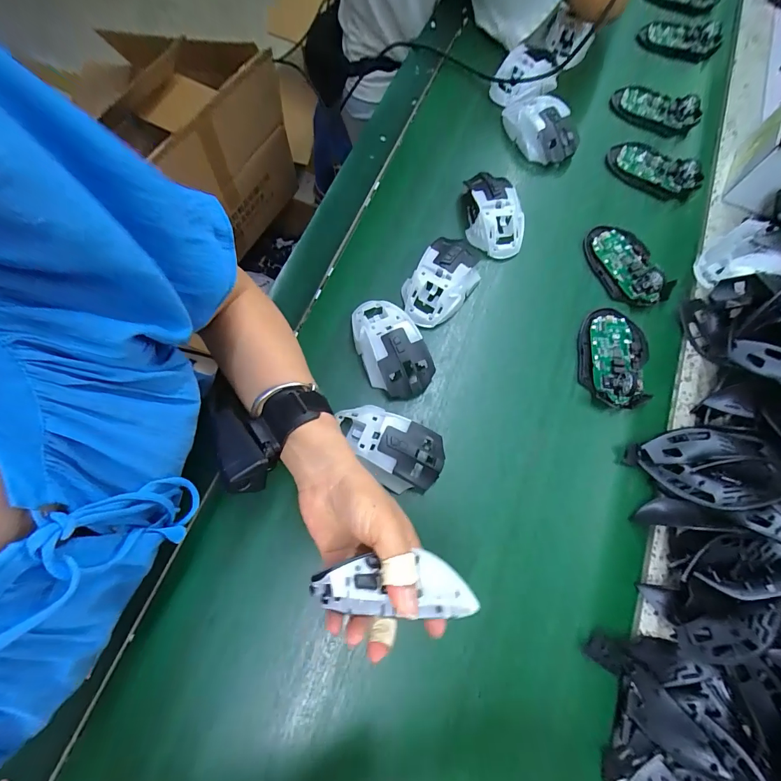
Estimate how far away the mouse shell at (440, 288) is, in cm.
42.7
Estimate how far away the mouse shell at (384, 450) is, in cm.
36.6
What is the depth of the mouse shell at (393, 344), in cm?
40.3
